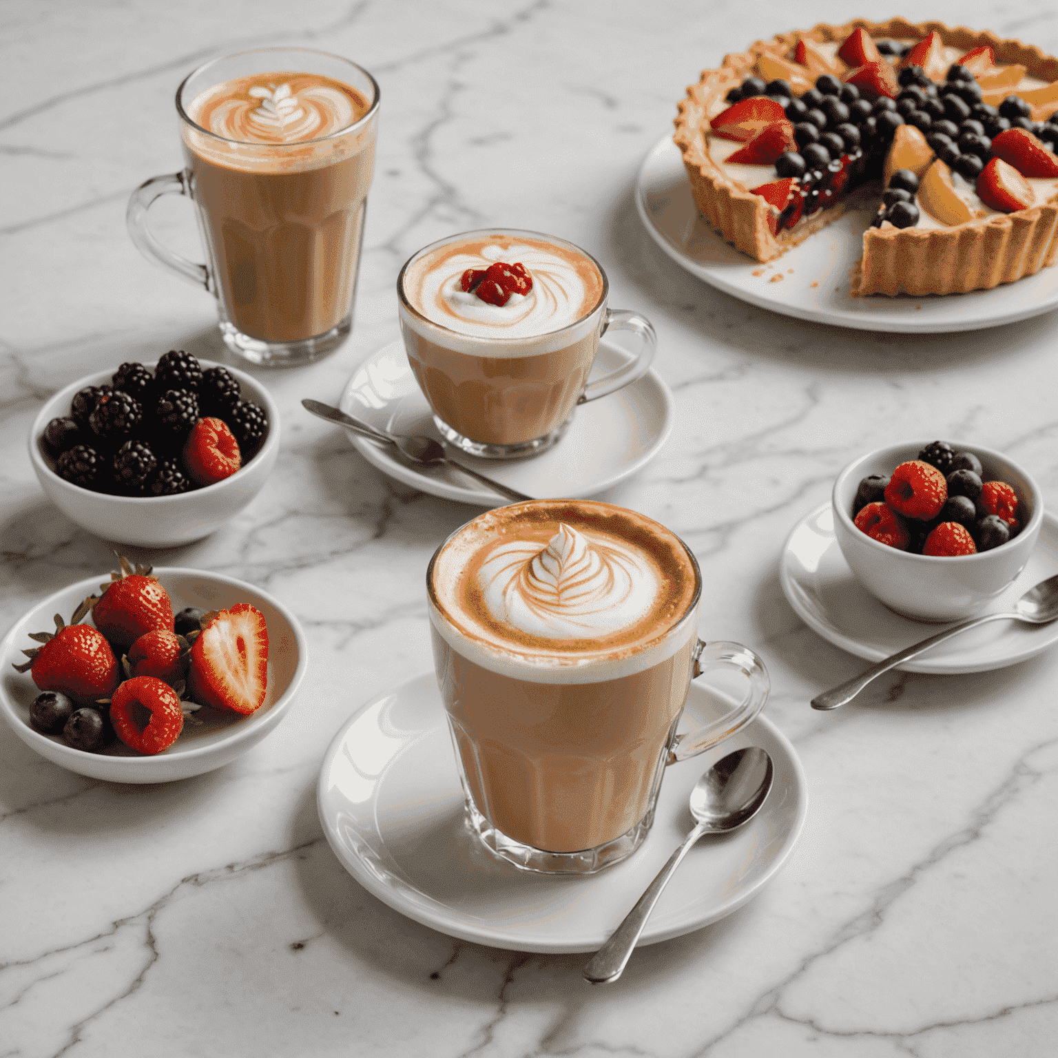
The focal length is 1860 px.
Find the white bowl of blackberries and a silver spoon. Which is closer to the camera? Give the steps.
White bowl of blackberries: at (157, 449), depth ≈ 75.3 cm
Silver spoon: at (712, 816), depth ≈ 63.9 cm
Comparison: 63.9 < 75.3
Answer: silver spoon
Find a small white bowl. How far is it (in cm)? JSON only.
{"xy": [155, 508], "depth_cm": 73.8}
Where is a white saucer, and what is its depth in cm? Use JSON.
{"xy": [503, 900], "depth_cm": 62.3}
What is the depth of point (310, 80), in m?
0.888
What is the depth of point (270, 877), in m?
0.644
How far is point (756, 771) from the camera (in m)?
0.647
